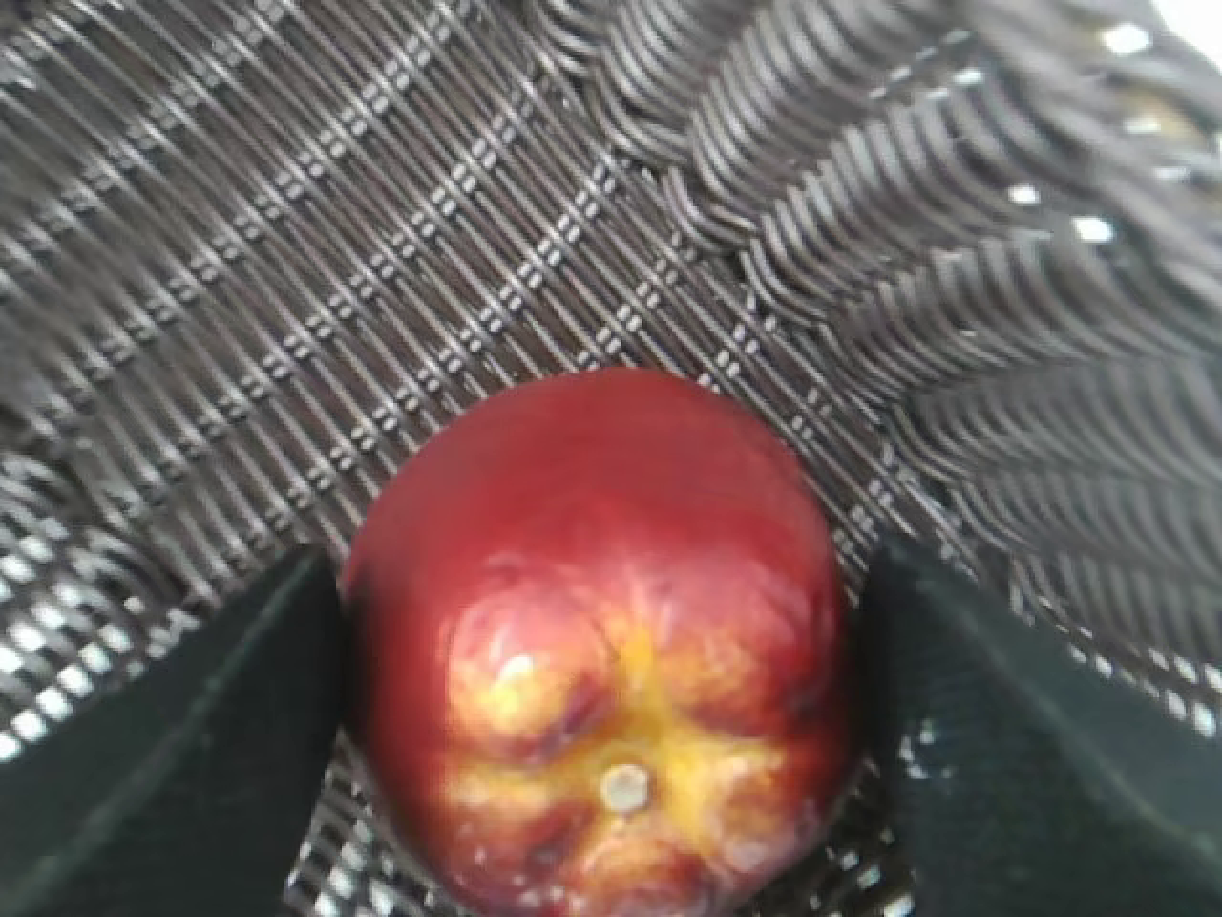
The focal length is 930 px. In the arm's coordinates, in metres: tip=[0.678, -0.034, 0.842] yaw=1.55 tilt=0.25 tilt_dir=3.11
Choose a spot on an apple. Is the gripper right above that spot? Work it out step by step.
Apple: at (600, 658)
Going straight down, the gripper lands at: (606, 620)
Gap right in the picture ≈ -0.001 m
Gap up in the picture ≈ 0.007 m (measured in the arm's xy plane; from this camera angle, the point appears below the landing spot)
Picture right, in the arm's axes = (cos(yaw), sin(yaw)) = (cos(1.55), sin(1.55)) = (0.021, 1.000)
Picture up, in the arm's axes = (-sin(yaw), cos(yaw)) = (-1.000, 0.021)
Move = gap right × picture right + gap up × picture up = -0.001 × (0.021, 1.000) + 0.007 × (-1.000, 0.021) = (-0.007, -0.001) m
New position = tip + move = (0.678, -0.034) + (-0.007, -0.001) = (0.671, -0.035) m
Distance to move = √((-0.007)² + (-0.001)²) = 0.007 m
Lined up (within 0.02 m)? 0.007 < 0.02, so yes
